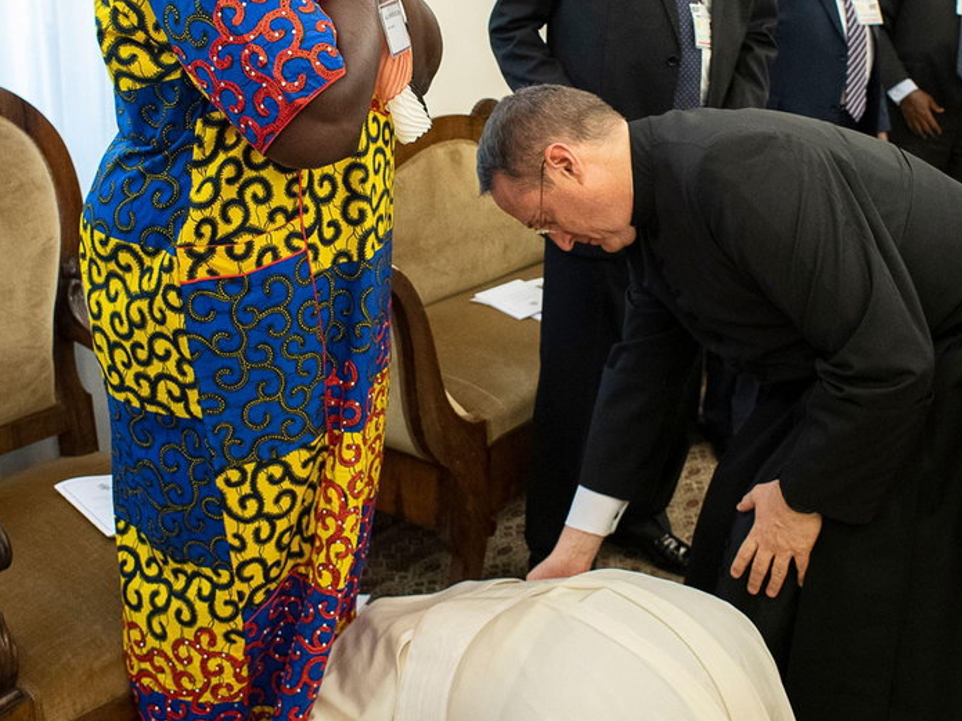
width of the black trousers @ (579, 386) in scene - 0.3 m
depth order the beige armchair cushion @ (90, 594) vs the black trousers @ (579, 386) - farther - the black trousers
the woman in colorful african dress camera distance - 1.7 m
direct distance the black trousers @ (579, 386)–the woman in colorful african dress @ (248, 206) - 1.4 m
